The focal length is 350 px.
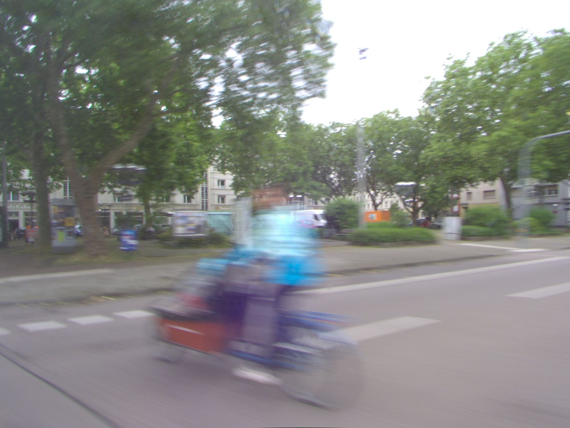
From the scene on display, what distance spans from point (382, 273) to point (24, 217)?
2388 inches

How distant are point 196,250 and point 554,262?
51.0 ft

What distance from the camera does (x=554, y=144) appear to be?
31.3 meters

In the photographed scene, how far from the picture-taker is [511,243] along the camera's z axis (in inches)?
834

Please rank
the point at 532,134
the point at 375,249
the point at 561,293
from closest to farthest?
the point at 561,293
the point at 375,249
the point at 532,134

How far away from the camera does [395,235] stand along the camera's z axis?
19.1m

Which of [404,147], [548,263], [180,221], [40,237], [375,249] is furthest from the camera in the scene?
[404,147]

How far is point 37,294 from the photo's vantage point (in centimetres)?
824

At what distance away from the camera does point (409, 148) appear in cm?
5226

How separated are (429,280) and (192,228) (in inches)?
405

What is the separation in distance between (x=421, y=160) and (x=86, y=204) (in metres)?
41.4

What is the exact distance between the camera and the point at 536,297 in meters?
7.08

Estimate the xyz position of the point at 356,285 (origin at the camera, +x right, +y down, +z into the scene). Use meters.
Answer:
(1.88, 1.82, 9.12)

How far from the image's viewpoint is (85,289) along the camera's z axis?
8.73m

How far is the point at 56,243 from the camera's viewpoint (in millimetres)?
18615

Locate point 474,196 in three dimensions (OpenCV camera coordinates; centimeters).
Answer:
(3647, -318, 6573)

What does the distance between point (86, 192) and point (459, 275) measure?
50.5 ft

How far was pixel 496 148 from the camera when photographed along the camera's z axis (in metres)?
34.3

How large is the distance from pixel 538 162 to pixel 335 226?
63.5ft

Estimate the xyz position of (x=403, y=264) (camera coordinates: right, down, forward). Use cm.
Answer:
(432, 177, 1257)

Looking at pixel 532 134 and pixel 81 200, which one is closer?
pixel 81 200

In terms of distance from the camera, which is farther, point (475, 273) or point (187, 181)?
point (187, 181)

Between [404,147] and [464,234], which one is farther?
[404,147]
